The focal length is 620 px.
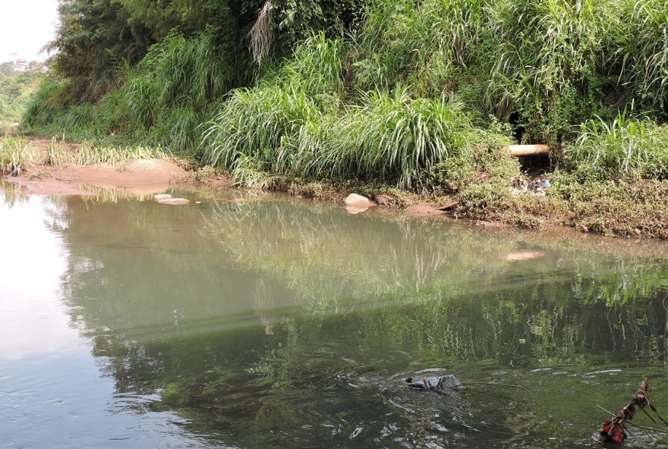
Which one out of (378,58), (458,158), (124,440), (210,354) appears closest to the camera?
(124,440)

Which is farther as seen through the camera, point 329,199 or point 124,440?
point 329,199

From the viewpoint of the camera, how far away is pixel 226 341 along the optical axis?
12.6 feet

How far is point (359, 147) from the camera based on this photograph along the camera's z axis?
30.1ft

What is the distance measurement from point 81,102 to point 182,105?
307 inches

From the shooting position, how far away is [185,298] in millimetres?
4699

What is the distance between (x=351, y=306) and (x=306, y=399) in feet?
5.27

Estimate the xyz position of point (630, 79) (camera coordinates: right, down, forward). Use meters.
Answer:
(4.14, -2.03, 8.65)

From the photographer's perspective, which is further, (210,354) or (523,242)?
(523,242)

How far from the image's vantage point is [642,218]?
22.5 feet

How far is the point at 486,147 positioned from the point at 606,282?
3.78 metres

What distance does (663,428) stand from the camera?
104 inches

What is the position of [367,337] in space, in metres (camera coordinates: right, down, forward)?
(0.21, 0.71, 3.92)

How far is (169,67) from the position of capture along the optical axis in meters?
14.1

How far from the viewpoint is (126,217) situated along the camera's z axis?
802 cm

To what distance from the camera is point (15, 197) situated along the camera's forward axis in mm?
9508

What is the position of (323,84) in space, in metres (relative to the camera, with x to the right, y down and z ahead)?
(-0.18, -2.48, 10.96)

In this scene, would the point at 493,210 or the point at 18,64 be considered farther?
the point at 18,64

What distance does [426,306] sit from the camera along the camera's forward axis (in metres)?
4.59

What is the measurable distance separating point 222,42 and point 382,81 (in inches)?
154

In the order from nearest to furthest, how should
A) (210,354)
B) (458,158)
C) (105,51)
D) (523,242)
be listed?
(210,354), (523,242), (458,158), (105,51)

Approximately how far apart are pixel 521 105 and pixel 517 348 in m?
6.10

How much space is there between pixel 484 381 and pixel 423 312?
126 centimetres
